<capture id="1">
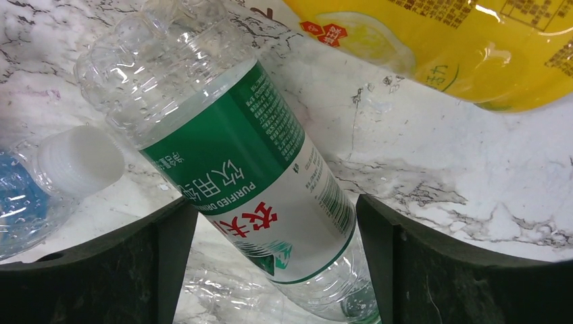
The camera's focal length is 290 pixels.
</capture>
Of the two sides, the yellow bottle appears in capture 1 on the right.
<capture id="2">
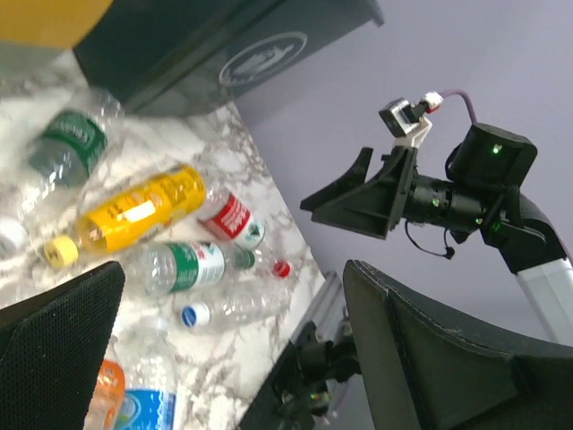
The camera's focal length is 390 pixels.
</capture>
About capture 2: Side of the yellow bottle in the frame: left.
